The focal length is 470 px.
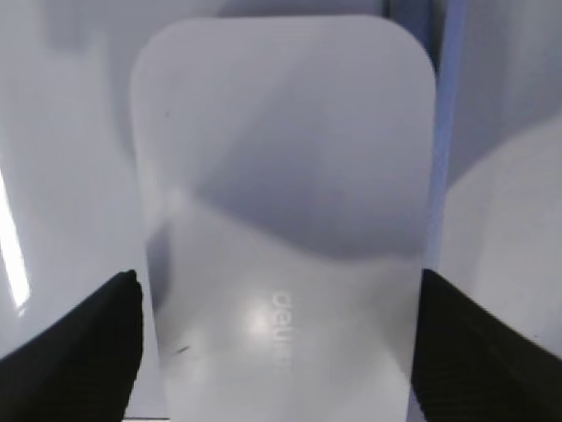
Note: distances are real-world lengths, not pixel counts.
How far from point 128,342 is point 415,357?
6.6 cm

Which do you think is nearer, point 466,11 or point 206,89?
point 206,89

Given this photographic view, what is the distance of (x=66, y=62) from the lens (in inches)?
4.87

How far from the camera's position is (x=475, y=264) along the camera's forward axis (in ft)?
0.503

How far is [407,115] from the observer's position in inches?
3.90

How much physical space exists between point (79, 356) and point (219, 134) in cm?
5.1

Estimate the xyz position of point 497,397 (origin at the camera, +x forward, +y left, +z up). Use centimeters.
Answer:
(7.5, -3.4, -2.9)

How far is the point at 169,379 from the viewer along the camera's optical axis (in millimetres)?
122

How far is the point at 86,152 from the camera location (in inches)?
5.27

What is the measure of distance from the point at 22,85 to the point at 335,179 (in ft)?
0.292

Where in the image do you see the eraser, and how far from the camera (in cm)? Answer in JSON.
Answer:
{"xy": [282, 180], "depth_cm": 10.3}

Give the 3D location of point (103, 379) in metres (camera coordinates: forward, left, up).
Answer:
(0.096, 0.036, -0.034)

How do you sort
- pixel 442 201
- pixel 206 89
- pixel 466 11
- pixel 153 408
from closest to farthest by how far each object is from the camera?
pixel 206 89 → pixel 466 11 → pixel 442 201 → pixel 153 408

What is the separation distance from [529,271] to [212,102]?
0.116m

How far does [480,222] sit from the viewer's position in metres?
0.147

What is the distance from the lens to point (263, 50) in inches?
3.84

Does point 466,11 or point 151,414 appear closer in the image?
point 466,11

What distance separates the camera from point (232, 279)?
0.362 feet
